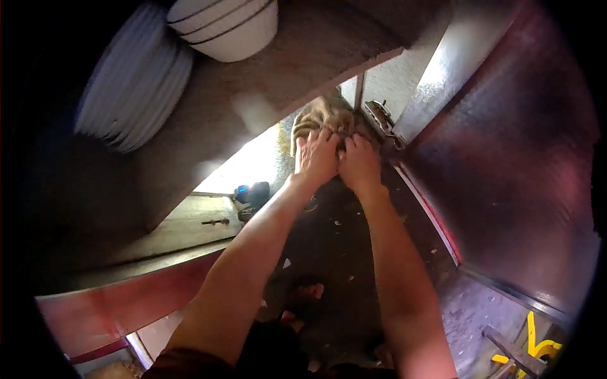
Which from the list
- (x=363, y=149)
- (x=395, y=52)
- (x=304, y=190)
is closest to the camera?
(x=395, y=52)

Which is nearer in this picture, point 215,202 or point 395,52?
point 395,52

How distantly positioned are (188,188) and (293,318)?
1.635 feet

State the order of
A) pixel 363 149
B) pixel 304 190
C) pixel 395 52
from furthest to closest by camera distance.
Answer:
pixel 363 149, pixel 304 190, pixel 395 52

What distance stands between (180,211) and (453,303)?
0.856 metres

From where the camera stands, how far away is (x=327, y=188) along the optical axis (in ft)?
1.954

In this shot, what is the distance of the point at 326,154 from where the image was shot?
0.386 metres

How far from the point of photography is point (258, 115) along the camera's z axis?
0.568 feet

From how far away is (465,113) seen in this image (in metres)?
0.152

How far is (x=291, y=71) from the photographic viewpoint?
0.169m

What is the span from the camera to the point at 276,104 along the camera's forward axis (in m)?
0.171

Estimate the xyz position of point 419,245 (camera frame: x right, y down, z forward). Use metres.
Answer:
(0.342, 0.183, 0.523)

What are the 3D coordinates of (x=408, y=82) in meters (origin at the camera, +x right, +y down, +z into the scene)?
(0.134, -0.145, 0.213)

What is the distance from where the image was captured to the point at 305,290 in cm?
53.4

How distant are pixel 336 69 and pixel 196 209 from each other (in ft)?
1.086

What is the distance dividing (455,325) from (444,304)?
14.1 centimetres

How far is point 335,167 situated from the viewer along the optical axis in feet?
1.277

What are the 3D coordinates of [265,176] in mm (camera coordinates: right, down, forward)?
(-122, -31, 515)

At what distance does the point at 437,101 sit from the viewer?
0.562 feet

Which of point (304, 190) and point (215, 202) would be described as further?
point (215, 202)

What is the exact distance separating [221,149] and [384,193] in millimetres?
266

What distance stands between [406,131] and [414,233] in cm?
38.3
